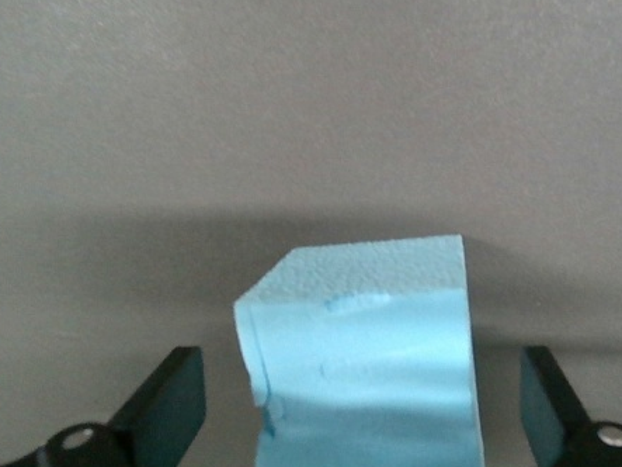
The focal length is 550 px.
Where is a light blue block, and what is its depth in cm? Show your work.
Pixel: (353, 332)
Opposite edges: (253, 392), (473, 370)
Apparent span = √((473 - 253)² + (392 - 370)²) = 221 px
Actual span ≈ 5.3 cm
Distance from the camera = focal length · actual span / apparent span = 550 · 5.3 / 221 = 13.2 cm
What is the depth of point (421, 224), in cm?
19.3
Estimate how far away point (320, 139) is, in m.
0.192
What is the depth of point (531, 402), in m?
0.135
